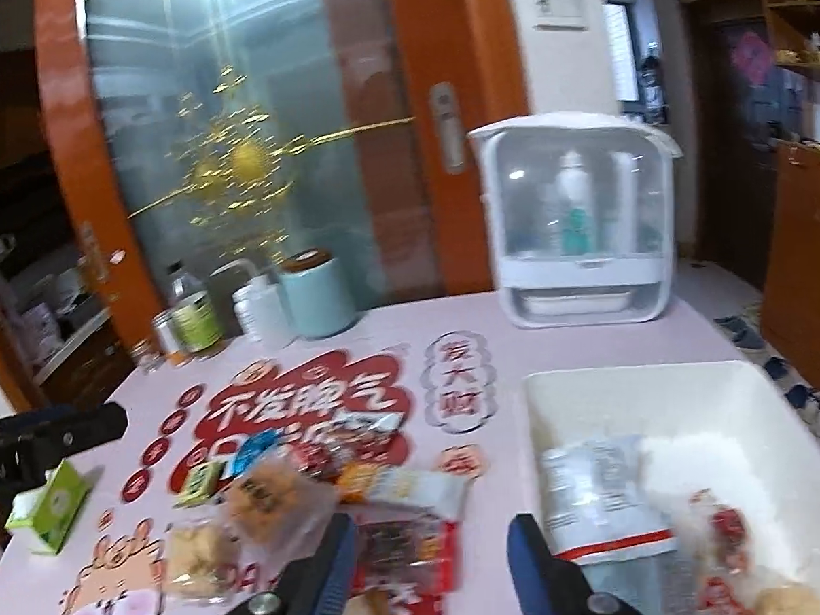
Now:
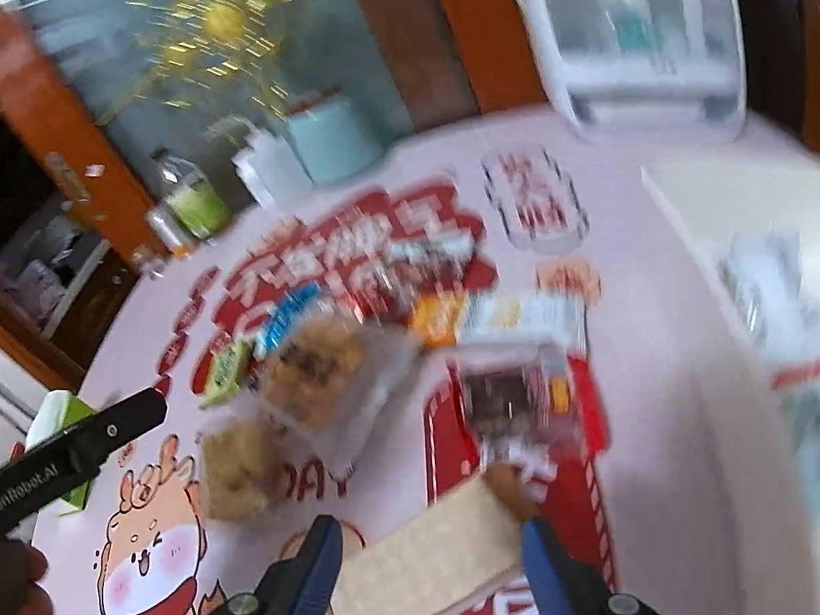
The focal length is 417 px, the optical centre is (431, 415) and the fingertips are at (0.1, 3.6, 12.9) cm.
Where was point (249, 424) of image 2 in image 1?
[211, 528]
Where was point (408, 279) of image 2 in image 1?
[344, 443]
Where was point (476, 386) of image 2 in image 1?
[373, 535]
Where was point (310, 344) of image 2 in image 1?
[264, 482]
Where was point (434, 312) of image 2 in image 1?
[354, 477]
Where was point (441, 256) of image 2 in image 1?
[374, 427]
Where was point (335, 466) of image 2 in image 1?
[268, 572]
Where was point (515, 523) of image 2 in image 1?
out of view
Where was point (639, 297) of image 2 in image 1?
[514, 475]
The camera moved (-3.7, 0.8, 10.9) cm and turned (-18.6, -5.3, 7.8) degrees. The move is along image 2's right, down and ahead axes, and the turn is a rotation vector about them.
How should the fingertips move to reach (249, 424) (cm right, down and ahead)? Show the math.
Same point in image 1: (211, 528)
Lens distortion: too large to triangulate
Depth ~ 27.6 cm
Right of the camera ~ -12.9 cm
Down from the camera ~ 0.6 cm
Offset = (right, down, depth) - fingertips = (-12.9, 0.6, 27.6) - (0.1, 3.6, 12.9) = (-13.0, -3.0, 14.7) cm
Between the fingers? no
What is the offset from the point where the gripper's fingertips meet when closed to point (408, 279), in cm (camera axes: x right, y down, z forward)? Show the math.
Same point in image 1: (344, 443)
Lens distortion: too large to triangulate
Depth ~ 33.0 cm
Right of the camera ~ -1.9 cm
Down from the camera ~ -11.2 cm
Offset = (right, down, depth) - fingertips = (-1.9, -11.2, 33.0) - (0.1, 3.6, 12.9) = (-2.0, -14.8, 20.1) cm
Between the fingers? no
